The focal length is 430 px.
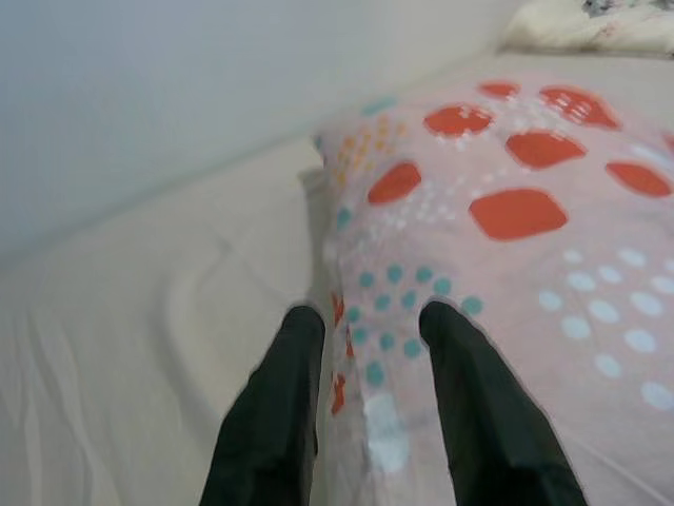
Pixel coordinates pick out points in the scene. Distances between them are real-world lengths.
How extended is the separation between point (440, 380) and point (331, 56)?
883 mm

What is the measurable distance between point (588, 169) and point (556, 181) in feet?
0.099

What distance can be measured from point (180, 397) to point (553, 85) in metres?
0.512

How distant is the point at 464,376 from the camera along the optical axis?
0.252 feet

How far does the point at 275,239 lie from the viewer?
600 millimetres

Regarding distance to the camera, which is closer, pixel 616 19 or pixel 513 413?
pixel 513 413

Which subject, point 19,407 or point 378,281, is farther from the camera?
point 19,407

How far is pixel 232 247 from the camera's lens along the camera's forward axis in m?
0.615

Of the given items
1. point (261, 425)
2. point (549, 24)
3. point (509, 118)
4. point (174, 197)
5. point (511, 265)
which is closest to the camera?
point (261, 425)

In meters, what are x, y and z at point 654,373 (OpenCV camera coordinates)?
(0.155, 0.060, 0.210)

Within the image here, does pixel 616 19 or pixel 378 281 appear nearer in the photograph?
pixel 378 281

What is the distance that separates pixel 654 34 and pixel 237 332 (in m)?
0.992

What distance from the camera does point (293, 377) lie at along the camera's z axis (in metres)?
0.074

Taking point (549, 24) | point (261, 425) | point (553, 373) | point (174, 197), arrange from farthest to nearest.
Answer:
point (549, 24) > point (174, 197) > point (553, 373) > point (261, 425)

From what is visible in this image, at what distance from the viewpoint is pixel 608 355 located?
22.3 cm

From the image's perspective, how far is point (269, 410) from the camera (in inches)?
2.66

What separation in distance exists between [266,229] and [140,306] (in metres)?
0.197

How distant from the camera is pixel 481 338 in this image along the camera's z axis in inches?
3.34

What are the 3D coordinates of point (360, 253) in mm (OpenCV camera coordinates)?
(18, 1, 349)

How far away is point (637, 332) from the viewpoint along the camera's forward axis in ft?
0.741

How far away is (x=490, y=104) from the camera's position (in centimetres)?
44.9

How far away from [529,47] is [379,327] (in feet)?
3.391

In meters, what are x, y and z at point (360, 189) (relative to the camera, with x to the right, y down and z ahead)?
(0.022, -0.062, 0.429)
